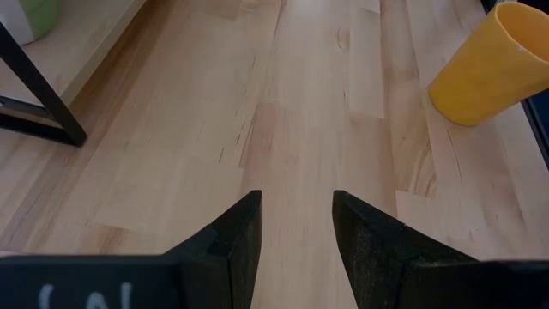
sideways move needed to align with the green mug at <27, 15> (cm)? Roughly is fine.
17 centimeters to the left
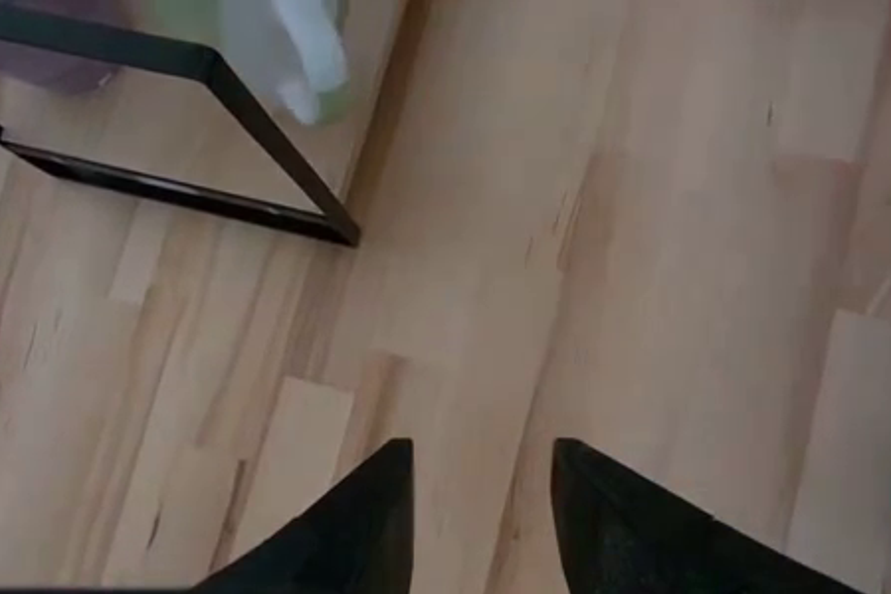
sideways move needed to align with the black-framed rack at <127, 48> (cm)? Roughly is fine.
10 centimeters to the left
